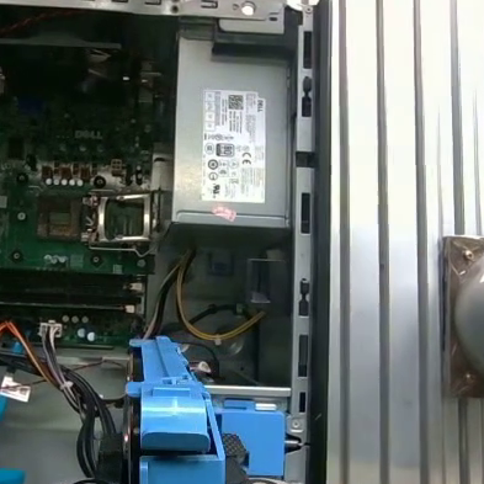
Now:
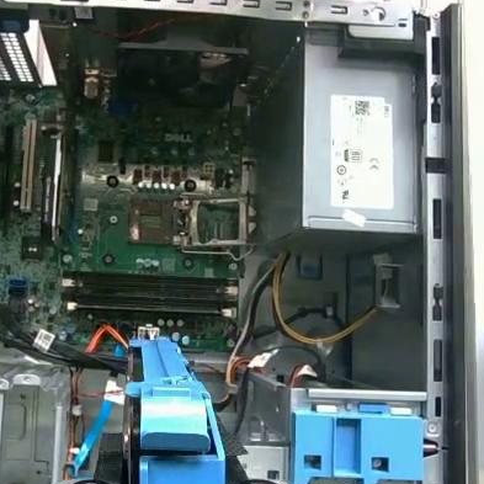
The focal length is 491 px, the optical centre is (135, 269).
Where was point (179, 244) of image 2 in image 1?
[86, 240]
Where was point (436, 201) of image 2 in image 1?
[305, 195]
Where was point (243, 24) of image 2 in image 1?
[116, 18]
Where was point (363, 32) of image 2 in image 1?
[234, 26]
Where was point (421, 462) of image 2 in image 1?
[283, 458]
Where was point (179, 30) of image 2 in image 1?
[51, 25]
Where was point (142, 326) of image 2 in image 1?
[44, 323]
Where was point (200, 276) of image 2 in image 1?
[108, 272]
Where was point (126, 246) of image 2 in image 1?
[34, 243]
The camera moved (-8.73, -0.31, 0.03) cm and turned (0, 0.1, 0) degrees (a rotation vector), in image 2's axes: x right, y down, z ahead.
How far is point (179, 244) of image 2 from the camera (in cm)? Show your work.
Same point in image 1: (86, 240)
Lens distortion: small
Corrected for the turn = (86, 240) rotated by (0, -0.1, 0) degrees = (85, 240)
Disparity in x = 85 - 179 = -94 px
Pixels from centre = 85 - 135 = -50 px
Depth = (focal length * move right - pixels from centre * move ahead) / disparity = (491 * (-8.73) - (-50) * 0.03) / (-94) = (-4286.43 - (-1.5)) / (-94) = -4284.93 / (-94) = 45.6 cm
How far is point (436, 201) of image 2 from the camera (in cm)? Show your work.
Same point in image 1: (305, 195)
Lens distortion: small
Corrected for the turn = (305, 195) rotated by (0, -0.1, 0) degrees = (304, 195)
Disparity in x = 304 - 436 = -132 px
Pixels from centre = 304 - 135 = 169 px
Depth = (focal length * move right - pixels from centre * move ahead) / disparity = (491 * (-8.73) - 169 * 0.03) / (-132) = (-4286.43 - 5.07) / (-132) = -4291.5 / (-132) = 32.5 cm
